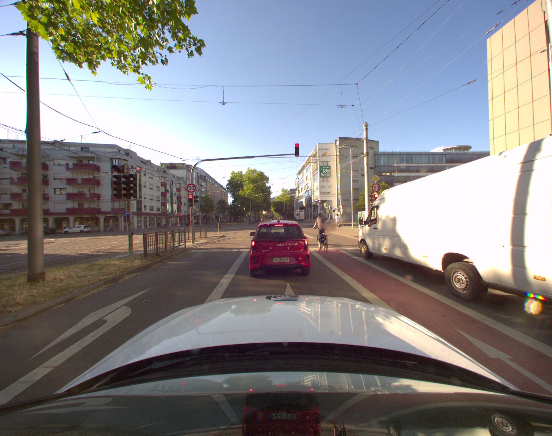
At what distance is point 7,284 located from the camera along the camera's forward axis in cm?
461

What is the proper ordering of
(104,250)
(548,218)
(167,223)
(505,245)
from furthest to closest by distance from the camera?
(167,223), (104,250), (505,245), (548,218)

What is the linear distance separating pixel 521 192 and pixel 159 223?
6570 centimetres

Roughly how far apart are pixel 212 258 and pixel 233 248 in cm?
262

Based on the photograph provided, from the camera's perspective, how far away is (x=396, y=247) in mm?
5843

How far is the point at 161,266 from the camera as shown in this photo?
22.4 feet

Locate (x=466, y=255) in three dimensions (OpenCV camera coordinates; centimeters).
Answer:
(336, 69, 373)

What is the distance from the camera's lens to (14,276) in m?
5.91

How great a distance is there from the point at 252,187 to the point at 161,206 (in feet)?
86.5

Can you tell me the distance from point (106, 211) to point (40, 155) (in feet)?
151

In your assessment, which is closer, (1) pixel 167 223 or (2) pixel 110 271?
(2) pixel 110 271

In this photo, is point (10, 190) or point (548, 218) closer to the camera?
point (548, 218)

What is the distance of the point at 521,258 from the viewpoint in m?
2.90

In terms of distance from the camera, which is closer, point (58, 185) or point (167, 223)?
point (58, 185)

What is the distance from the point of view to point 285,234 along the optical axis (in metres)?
5.31

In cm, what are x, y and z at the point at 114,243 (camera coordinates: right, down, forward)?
(-1266, 204, 1580)

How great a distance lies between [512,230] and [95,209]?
53.3 metres

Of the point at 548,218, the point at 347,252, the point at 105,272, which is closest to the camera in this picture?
the point at 548,218

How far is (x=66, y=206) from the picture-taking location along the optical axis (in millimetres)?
39587

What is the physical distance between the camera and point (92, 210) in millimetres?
39163

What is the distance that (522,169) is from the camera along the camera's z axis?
2983mm

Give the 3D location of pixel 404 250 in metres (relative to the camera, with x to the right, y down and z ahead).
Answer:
(3.31, 0.88, 5.50)

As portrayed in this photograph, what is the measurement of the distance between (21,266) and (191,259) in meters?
6.65
